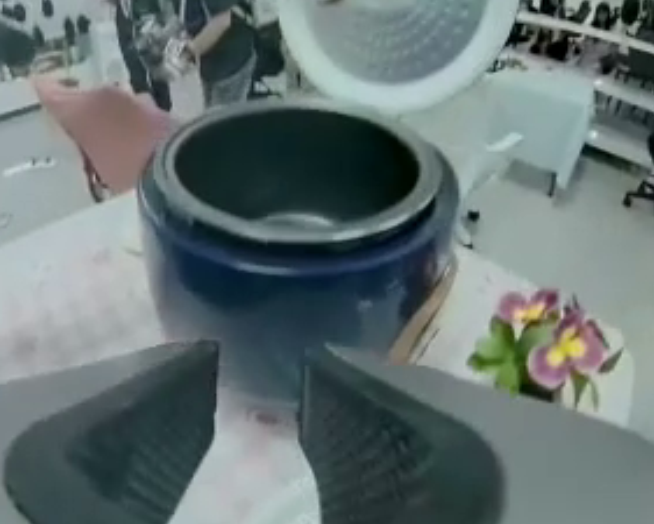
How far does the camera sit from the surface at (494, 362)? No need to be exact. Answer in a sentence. The camera sees the surface at (494, 362) at a depth of 30 centimetres.
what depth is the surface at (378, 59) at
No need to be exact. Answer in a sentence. From the viewpoint of this photo, the surface at (378, 59) is 34 centimetres away.
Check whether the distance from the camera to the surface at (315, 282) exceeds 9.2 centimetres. yes
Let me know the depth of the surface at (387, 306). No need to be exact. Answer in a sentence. The surface at (387, 306) has a depth from the camera of 23 centimetres.
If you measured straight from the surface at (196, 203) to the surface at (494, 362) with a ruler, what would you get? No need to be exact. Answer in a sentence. The direct distance between the surface at (196, 203) and the surface at (494, 362) works out to 27 centimetres.
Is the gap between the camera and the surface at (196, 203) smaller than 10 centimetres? no
